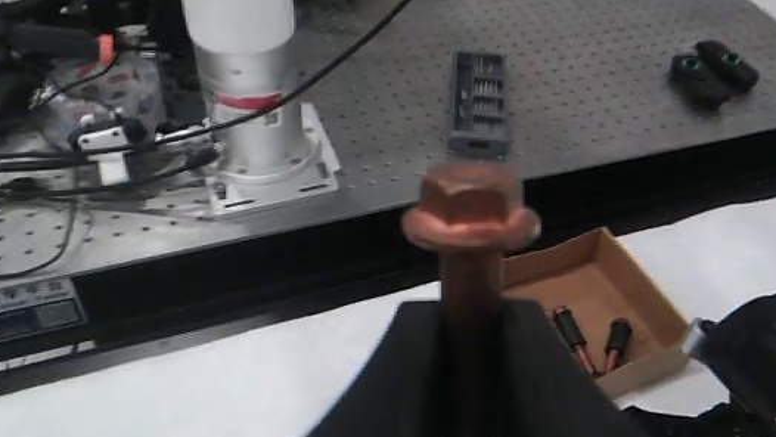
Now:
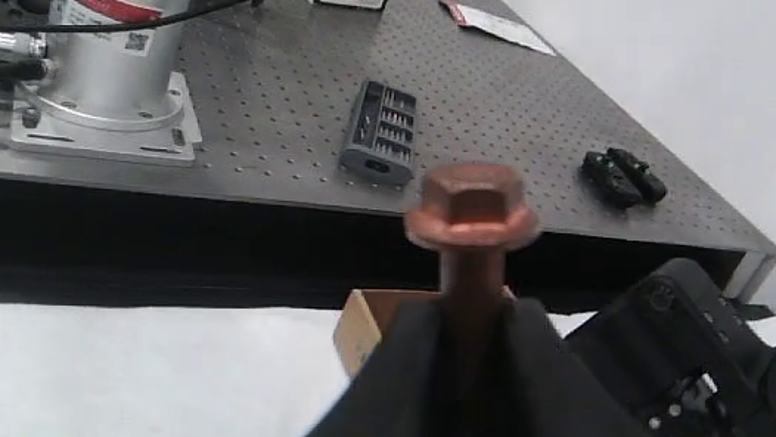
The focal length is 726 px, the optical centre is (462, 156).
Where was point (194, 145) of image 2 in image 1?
[335, 173]
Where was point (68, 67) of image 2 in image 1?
[232, 144]
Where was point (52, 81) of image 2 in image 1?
[225, 156]
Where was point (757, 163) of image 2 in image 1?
out of view
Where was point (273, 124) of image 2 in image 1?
[389, 127]
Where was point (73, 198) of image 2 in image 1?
[266, 244]
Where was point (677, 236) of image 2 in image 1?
[774, 120]
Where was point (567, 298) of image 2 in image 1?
[669, 205]
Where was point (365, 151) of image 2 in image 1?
[464, 135]
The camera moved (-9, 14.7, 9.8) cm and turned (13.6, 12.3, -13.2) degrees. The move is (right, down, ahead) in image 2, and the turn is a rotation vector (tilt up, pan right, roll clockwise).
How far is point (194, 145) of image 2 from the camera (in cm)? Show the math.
Match in image 1: (335, 173)
Lens distortion: small
With the camera's turn undone = (335, 173) rotated by (-13.6, -12.3, 13.2) degrees = (138, 304)
Disparity in y = 304 - 145 = 159 px
Pixels from centre = 304 - 156 = 148 px
Depth = (focal length · move down - pixels from centre · move ahead) / disparity = (726 · 14.7 - 148 · 9.8) / 159 = (10672.2 - 1450.4) / 159 = 9221.8 / 159 = 58.0 cm
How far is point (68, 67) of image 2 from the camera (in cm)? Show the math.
Match in image 1: (232, 144)
Lens distortion: small
With the camera's turn undone = (232, 144) rotated by (-13.6, -12.3, 13.2) degrees = (29, 247)
Disparity in y = 247 - 67 = 180 px
Pixels from centre = 247 - 156 = 91 px
Depth = (focal length · move down - pixels from centre · move ahead) / disparity = (726 · 14.7 - 91 · 9.8) / 180 = (10672.2 - 891.8) / 180 = 9780.4 / 180 = 54.3 cm
